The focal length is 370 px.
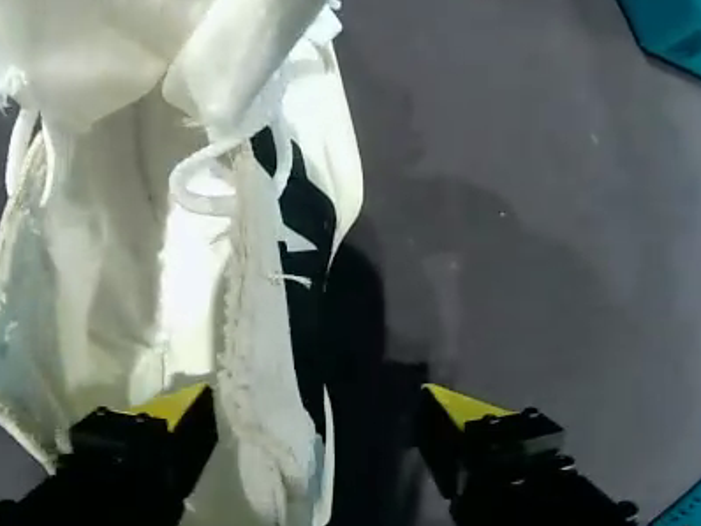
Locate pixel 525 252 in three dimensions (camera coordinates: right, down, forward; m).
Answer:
(0.088, -0.005, 0.172)

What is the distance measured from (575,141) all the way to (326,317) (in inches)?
6.70

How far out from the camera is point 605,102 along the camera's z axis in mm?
183

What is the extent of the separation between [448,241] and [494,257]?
0.03m

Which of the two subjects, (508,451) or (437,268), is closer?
(508,451)

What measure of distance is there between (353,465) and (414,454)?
31 mm

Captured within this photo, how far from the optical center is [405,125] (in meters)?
0.17

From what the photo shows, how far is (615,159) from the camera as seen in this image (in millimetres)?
182

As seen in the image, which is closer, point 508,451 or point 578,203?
point 508,451

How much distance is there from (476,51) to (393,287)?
0.451 ft

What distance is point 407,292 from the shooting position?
0.17m

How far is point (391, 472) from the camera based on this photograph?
0.533ft

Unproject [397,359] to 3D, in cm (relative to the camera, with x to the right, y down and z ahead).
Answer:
(2.2, 4.4, 16.4)

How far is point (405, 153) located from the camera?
0.17m

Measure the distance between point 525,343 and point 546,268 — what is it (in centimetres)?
4.0

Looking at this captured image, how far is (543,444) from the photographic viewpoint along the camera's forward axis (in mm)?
71

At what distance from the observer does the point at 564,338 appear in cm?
17.4

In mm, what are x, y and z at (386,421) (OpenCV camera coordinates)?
(18, 74, 163)

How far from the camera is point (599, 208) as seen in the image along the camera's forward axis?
179 mm

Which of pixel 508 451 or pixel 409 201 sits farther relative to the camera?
pixel 409 201

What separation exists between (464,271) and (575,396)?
0.346 ft
